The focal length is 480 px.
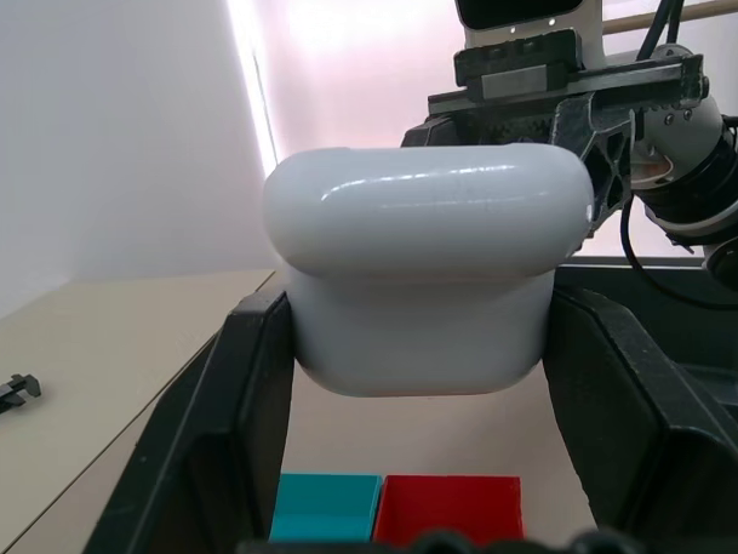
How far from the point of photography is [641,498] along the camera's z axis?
2.51 inches

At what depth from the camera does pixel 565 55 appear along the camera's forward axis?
0.458 feet

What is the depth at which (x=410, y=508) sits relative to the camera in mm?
260

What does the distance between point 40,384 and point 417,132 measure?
19.55 inches

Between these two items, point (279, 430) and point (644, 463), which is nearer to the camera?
point (644, 463)

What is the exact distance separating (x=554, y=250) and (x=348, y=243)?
1.23 inches

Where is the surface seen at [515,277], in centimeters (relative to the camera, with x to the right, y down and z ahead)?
(2.4, 0.0, 7.7)

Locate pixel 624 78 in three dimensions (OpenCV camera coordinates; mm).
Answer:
(73, -57, 134)

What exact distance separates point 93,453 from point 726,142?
467mm

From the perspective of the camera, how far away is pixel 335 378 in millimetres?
94

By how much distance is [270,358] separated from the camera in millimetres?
78

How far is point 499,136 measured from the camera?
16.1 centimetres

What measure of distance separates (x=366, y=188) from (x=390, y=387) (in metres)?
0.04

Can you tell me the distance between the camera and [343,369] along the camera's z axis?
0.302ft

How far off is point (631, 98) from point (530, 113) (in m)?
0.03

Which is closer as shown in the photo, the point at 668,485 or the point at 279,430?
the point at 668,485

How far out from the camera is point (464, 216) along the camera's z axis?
2.78 inches

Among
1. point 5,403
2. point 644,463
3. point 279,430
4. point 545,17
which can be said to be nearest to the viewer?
point 644,463

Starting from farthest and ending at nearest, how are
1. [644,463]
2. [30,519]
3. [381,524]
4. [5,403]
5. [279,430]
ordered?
[5,403] > [30,519] > [381,524] > [279,430] > [644,463]

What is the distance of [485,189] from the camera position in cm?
7.0

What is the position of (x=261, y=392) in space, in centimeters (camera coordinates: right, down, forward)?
(-1.6, 1.7, 7.0)

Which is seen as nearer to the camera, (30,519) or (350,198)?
(350,198)

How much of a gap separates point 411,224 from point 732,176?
0.26 meters
